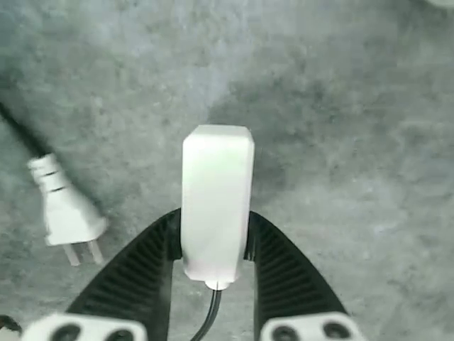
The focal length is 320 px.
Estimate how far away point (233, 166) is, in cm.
10.4
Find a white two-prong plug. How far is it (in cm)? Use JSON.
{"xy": [67, 214], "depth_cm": 14.9}
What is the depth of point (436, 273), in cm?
17.0
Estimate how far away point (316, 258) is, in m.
0.17
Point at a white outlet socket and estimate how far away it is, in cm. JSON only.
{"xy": [216, 192], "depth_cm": 10.7}
